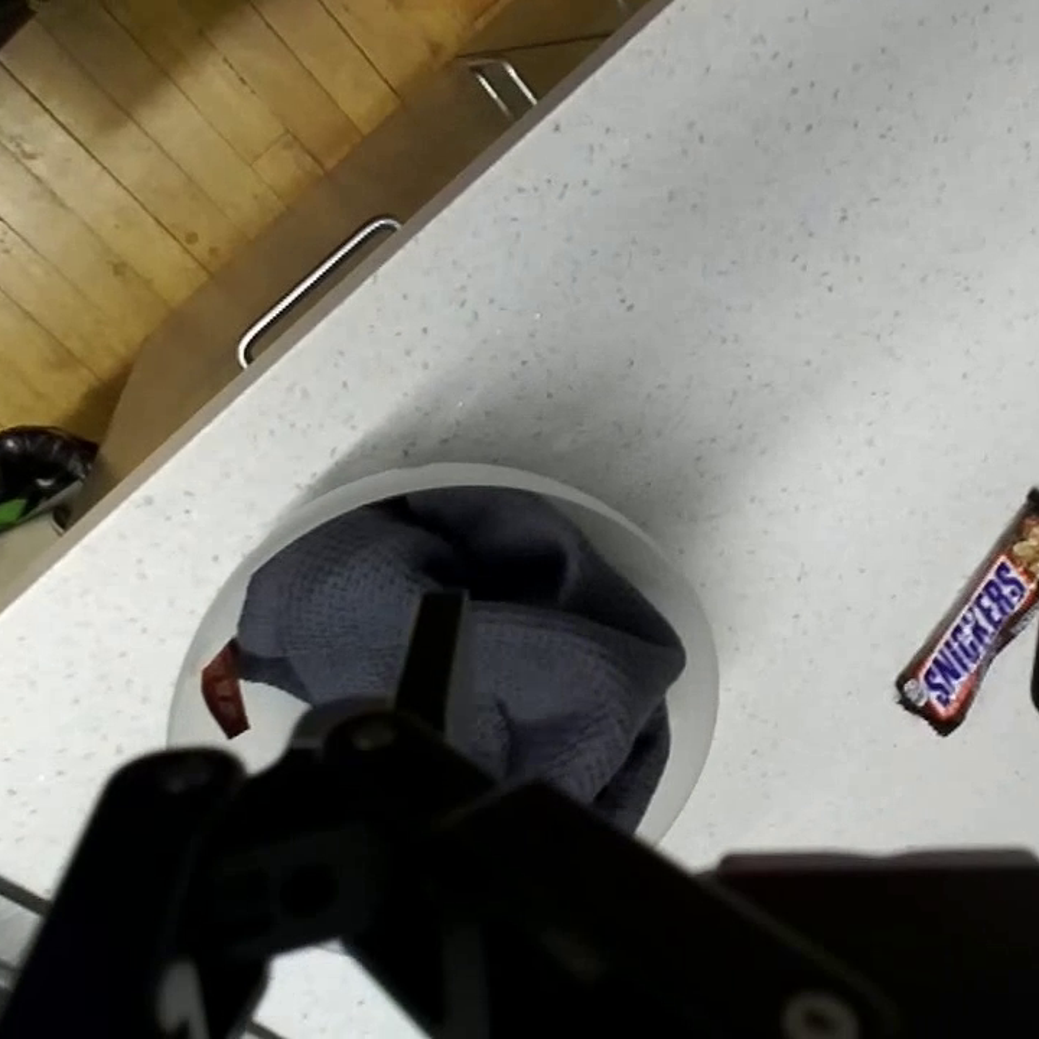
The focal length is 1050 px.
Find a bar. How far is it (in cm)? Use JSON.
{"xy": [981, 627], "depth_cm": 51.3}
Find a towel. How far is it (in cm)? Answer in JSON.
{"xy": [577, 664], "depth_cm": 34.5}
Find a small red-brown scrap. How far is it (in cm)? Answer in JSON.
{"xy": [224, 694], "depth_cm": 38.2}
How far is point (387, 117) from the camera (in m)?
1.169
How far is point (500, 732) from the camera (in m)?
0.388
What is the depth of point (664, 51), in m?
0.399
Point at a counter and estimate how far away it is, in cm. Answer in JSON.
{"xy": [850, 260], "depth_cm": 45.0}
